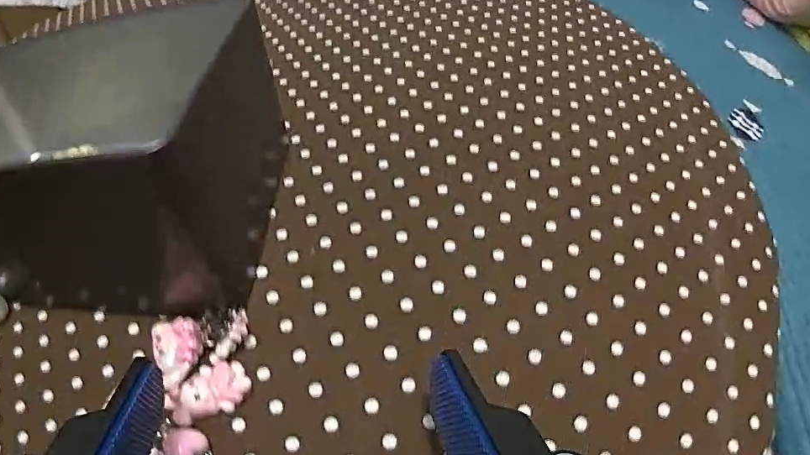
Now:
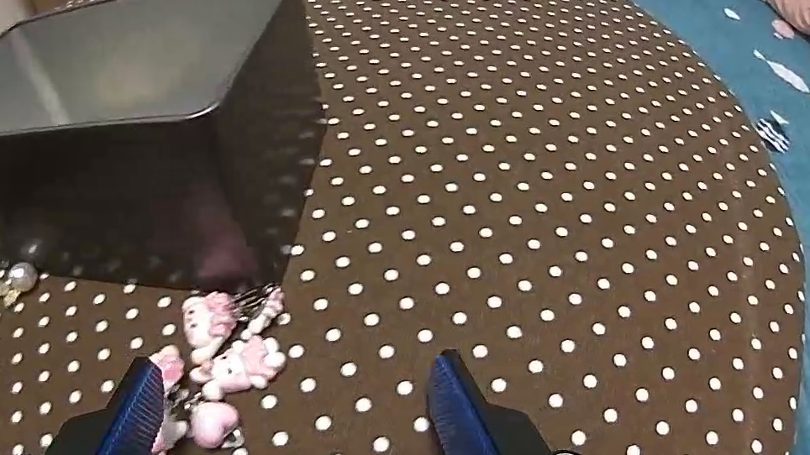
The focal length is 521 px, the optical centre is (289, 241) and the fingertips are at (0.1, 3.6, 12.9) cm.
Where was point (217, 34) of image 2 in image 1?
[174, 62]
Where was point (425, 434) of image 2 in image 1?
[393, 450]
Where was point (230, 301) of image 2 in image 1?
[196, 327]
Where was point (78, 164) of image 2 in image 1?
[44, 196]
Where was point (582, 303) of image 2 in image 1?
[549, 312]
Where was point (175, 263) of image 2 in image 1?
[141, 289]
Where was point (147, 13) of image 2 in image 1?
[108, 42]
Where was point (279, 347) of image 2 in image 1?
[246, 371]
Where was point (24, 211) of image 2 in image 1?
out of view
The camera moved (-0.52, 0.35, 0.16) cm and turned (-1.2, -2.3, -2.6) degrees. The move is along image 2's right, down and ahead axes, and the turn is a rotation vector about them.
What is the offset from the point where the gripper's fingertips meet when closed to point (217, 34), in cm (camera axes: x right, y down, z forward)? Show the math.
In image 1: (174, 62)
Lens distortion: too large to triangulate
Depth by eye ≈ 14.5 cm
Right of the camera ≈ -2.1 cm
Down from the camera ≈ -6.1 cm
Offset = (right, down, depth) - fingertips = (-2.1, -6.1, 14.5) - (0.1, 3.6, 12.9) = (-2.2, -9.7, 1.6) cm
Between the fingers? no
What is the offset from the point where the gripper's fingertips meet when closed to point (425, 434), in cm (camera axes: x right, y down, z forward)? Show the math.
In image 1: (393, 450)
Lens distortion: too large to triangulate
Depth by eye ≈ 12.5 cm
Right of the camera ≈ 3.5 cm
Down from the camera ≈ 5.0 cm
Offset = (right, down, depth) - fingertips = (3.5, 5.0, 12.5) - (0.1, 3.6, 12.9) = (3.4, 1.4, -0.4) cm
Between the fingers? maybe
